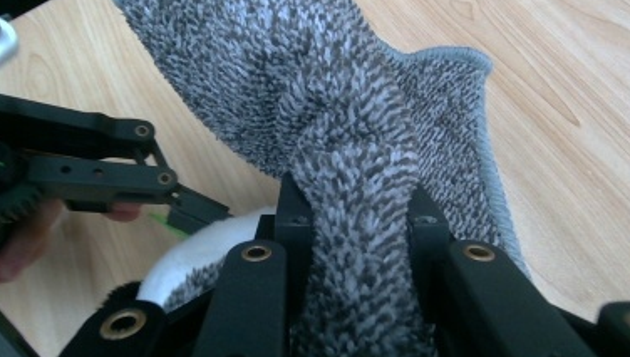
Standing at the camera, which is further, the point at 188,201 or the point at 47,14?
the point at 47,14

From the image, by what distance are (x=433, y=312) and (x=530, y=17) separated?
0.758 ft

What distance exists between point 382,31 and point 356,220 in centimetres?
20.2

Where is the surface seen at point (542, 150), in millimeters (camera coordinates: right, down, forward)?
(126, -16, 200)

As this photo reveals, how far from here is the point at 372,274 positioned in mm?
70

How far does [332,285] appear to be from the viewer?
71 mm

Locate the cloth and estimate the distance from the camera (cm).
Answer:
[356, 175], 7.6 cm

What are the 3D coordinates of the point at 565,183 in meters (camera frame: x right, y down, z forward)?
(0.133, 0.003, 0.192)

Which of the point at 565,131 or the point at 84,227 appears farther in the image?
the point at 84,227

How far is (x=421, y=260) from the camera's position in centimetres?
7.5

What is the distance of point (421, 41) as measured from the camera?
23.4cm

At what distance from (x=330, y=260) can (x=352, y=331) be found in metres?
0.014

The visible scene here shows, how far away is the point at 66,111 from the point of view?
13.5cm

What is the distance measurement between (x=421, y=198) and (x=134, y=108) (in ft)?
0.759

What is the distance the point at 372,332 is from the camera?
67 millimetres

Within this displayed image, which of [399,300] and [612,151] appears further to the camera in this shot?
[612,151]

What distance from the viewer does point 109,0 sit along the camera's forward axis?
0.289 m

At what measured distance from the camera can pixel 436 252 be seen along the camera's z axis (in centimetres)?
7.5
